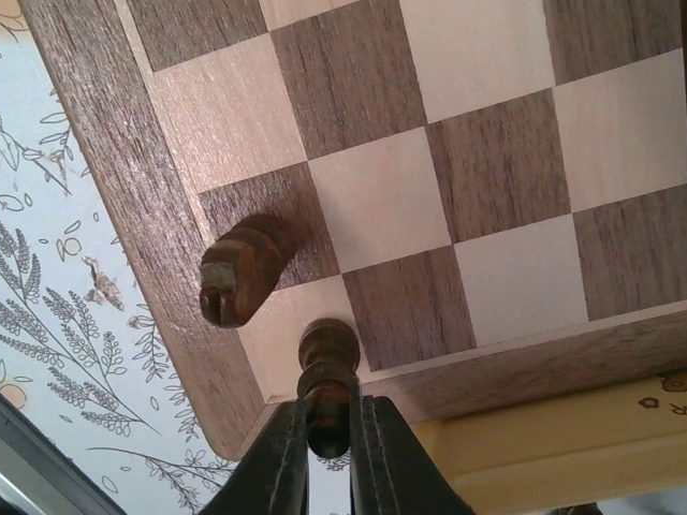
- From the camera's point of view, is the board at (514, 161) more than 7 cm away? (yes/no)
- yes
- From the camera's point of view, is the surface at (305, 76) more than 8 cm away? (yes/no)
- yes
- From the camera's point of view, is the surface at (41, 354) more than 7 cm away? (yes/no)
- yes
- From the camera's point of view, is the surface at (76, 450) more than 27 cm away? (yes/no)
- no
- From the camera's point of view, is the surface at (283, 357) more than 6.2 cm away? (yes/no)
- yes
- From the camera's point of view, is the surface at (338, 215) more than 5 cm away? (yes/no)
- yes
